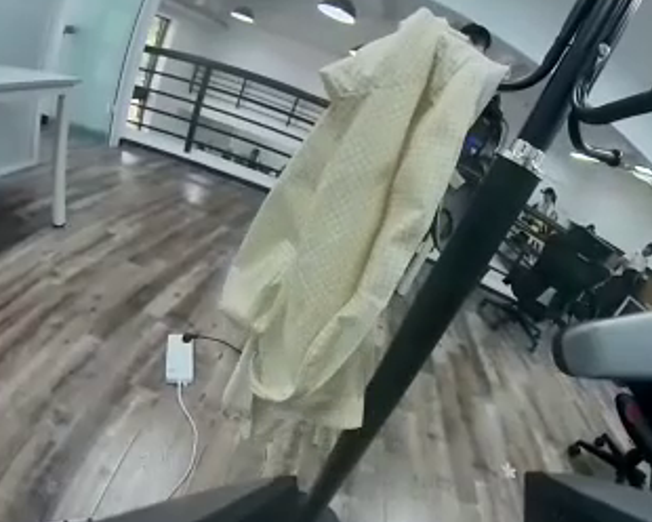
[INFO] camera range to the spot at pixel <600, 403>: 1.668 meters
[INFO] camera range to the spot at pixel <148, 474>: 0.718 meters
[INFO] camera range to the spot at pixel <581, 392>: 1.721 meters
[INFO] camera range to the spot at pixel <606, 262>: 1.527 meters
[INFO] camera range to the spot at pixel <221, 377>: 1.092 meters
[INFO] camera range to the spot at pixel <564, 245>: 1.647 meters
